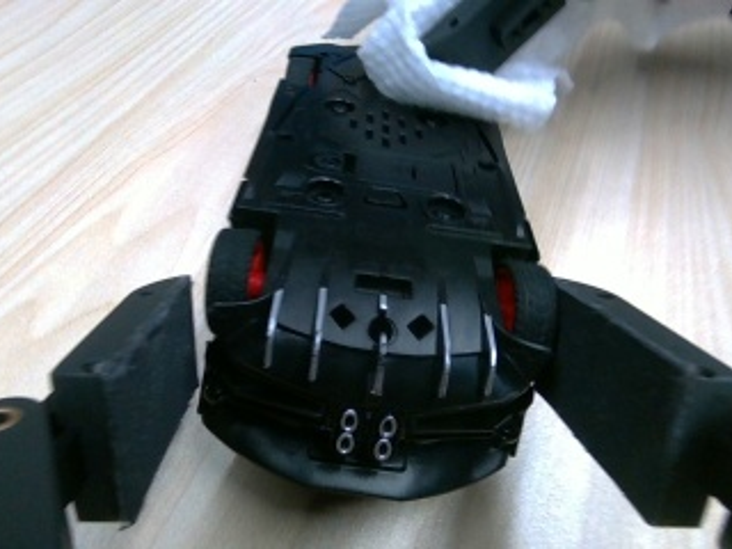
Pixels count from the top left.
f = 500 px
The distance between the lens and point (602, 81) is 21.5cm.
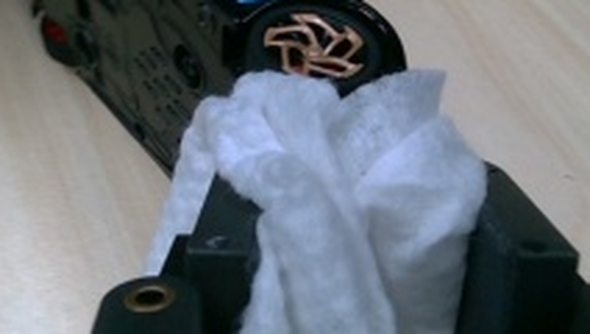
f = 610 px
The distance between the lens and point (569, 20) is 19.0cm.
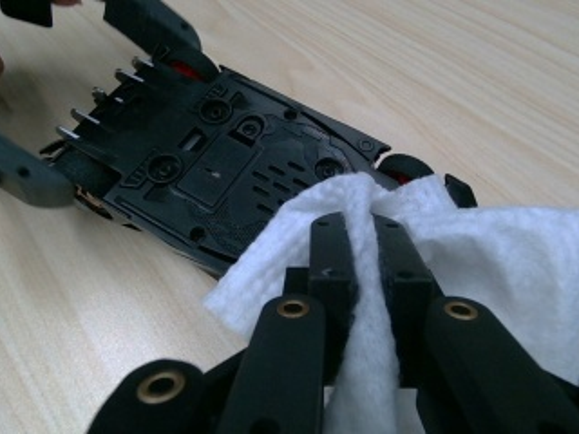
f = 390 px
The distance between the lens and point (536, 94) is 18.4cm.
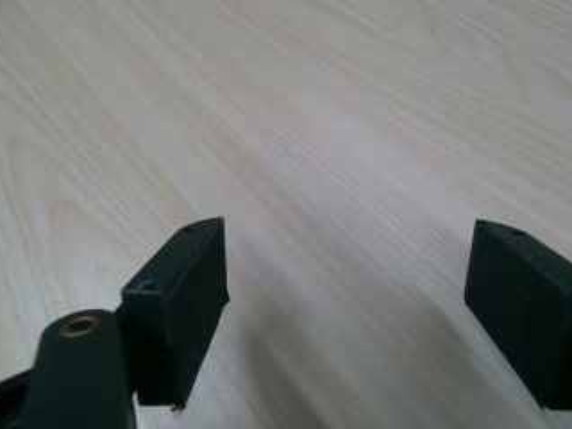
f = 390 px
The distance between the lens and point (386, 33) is 17.9cm.
